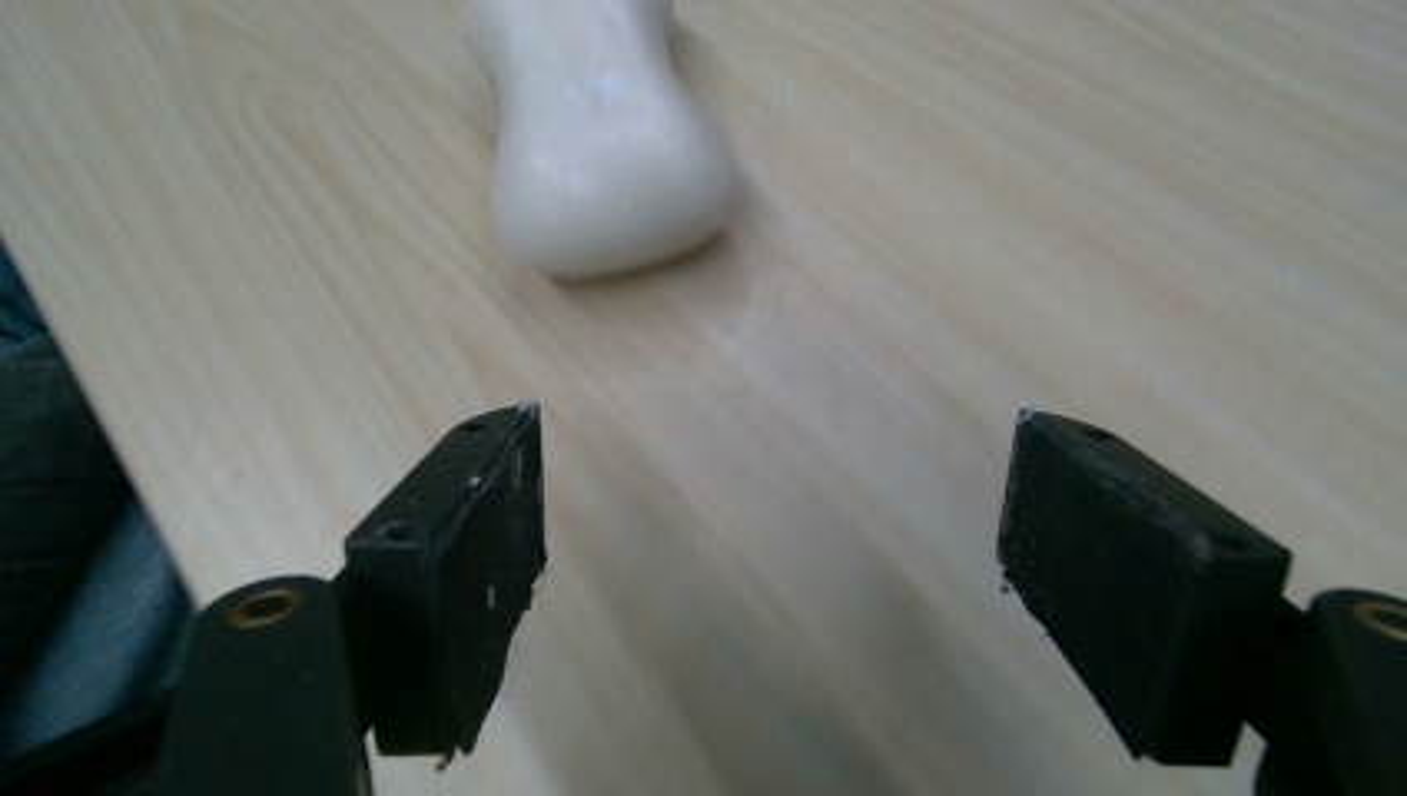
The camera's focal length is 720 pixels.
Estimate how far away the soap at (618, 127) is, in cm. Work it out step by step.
Physical size ≈ 4.1 cm
Edge pixels: (500, 143), (703, 116)
Size in the image = √((703 - 500)² + (143 - 116)²) = 205 px
Distance = focal length · physical size / size in the image = 720 · 4.1 / 205 = 14.4 cm
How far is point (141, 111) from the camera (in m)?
0.194
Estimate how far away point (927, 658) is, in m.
0.122
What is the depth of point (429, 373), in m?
0.152
